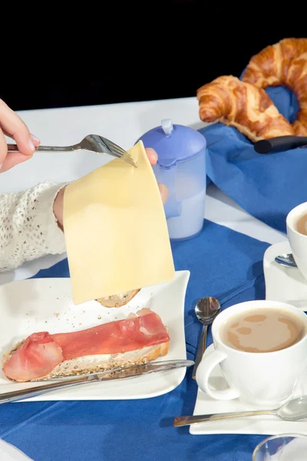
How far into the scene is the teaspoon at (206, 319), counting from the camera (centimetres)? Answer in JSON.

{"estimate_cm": 82.9}

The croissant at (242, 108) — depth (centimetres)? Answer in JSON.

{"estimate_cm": 107.5}

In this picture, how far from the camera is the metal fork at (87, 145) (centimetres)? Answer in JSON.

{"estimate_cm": 80.1}

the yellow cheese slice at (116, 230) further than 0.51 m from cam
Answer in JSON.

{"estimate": true}

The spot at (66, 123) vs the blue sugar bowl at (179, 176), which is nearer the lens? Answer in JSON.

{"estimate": "blue sugar bowl at (179, 176)"}

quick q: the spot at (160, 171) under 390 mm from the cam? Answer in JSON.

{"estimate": false}

